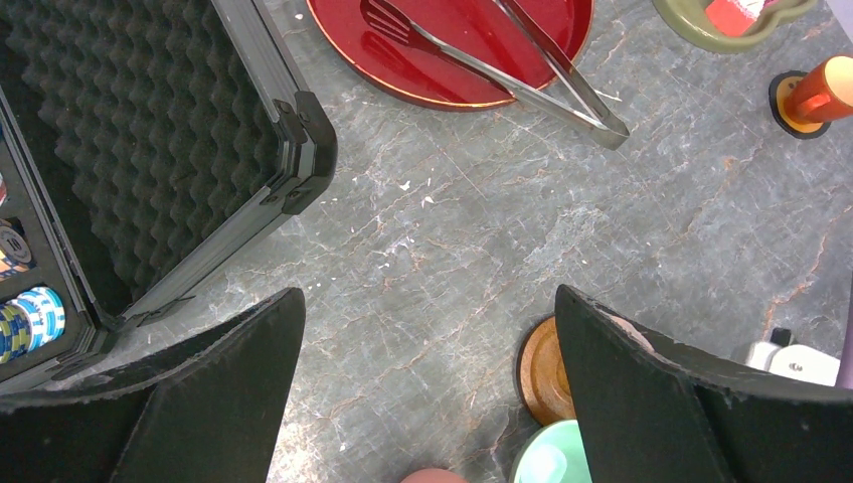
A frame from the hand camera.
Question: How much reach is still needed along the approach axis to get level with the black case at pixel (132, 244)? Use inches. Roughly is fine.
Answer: 4 in.

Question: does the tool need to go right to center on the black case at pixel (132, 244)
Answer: No.

